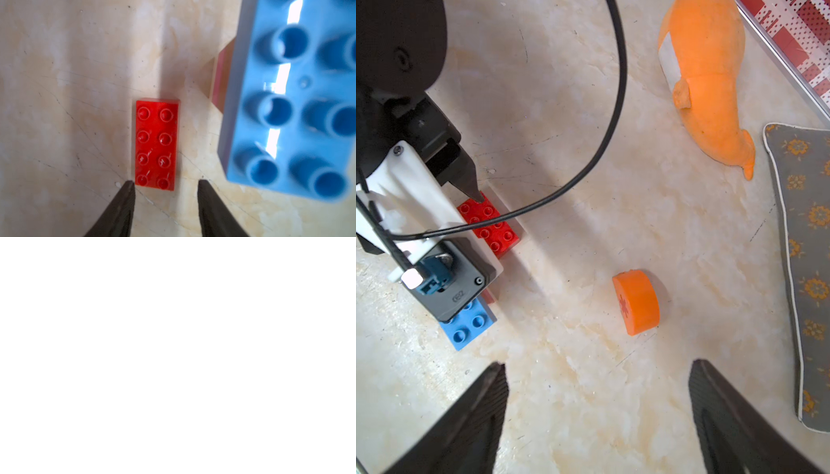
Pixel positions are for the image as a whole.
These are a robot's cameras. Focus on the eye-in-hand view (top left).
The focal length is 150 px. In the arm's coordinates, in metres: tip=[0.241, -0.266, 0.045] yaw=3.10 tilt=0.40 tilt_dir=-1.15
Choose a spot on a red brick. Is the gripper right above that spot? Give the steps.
Red brick: pixel (154, 144)
Spot straight below the gripper: (169, 172)
Error right in the image ≈ -0.011 m
Error up in the image ≈ 0.020 m
Image right, in the arm's axes = (cos(yaw), sin(yaw)) = (cos(3.10), sin(3.10)) = (-0.999, 0.042)
Image up, in the arm's axes = (-sin(yaw), cos(yaw)) = (-0.042, -0.999)
Move = error right · image right + error up · image up = -0.011 · (-0.999, 0.042) + 0.020 · (-0.042, -0.999) = (0.010, -0.020) m
Goal = tip + move = (0.241, -0.266) + (0.010, -0.020) = (0.251, -0.286) m
Distance to move = √(0.010² + (-0.020)²) = 0.022 m
Lined up (within 0.02 m)? 0.022 ≥ 0.02, so no
